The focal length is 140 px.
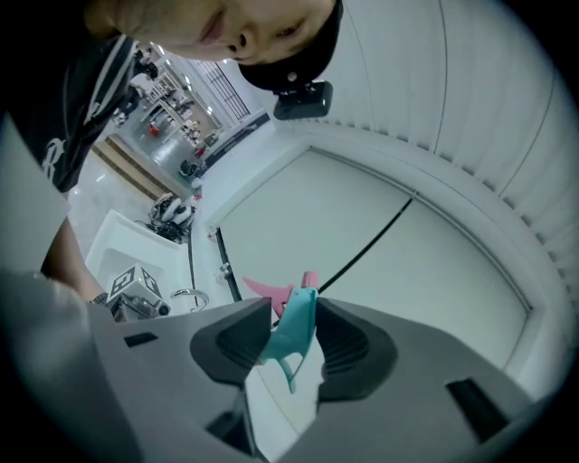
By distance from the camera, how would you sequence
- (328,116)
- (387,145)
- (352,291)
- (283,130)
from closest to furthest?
(352,291) < (387,145) < (328,116) < (283,130)

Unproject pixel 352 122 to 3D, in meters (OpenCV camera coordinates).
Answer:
(0.756, -1.433, 1.387)

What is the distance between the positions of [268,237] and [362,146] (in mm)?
1518

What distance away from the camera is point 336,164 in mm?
1667

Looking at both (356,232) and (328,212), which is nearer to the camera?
(356,232)

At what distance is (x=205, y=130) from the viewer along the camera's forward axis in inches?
184.88

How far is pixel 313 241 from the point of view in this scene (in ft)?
4.24

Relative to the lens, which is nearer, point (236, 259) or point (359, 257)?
point (359, 257)

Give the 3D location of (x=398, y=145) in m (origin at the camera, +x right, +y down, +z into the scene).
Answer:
(1.088, -0.919, 1.057)

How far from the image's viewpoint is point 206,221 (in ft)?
6.49

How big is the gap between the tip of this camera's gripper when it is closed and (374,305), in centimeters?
106.0

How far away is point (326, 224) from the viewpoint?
1321 millimetres

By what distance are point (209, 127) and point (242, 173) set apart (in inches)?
211.23

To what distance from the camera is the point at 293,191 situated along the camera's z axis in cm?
174.0

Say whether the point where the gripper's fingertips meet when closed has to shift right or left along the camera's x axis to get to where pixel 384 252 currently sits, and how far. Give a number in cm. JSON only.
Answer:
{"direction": "right", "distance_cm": 74.8}

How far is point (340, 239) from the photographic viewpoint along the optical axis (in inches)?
46.96

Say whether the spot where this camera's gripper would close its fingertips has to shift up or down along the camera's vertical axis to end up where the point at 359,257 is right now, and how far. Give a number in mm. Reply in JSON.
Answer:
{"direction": "down", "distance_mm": 144}

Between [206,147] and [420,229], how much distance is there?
784.3 centimetres

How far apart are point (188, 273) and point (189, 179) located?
3405 mm

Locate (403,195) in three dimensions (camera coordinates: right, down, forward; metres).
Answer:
(1.092, -0.374, 1.108)

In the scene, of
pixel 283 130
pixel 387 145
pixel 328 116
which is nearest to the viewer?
pixel 387 145

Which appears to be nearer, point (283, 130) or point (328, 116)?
point (328, 116)

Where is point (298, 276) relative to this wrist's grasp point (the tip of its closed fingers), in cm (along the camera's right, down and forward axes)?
(4.7, 33.3, 108.6)

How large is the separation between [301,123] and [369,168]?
1.67 metres

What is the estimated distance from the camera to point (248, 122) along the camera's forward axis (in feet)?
16.55

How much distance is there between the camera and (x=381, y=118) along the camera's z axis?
1.03m

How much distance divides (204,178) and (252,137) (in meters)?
1.78
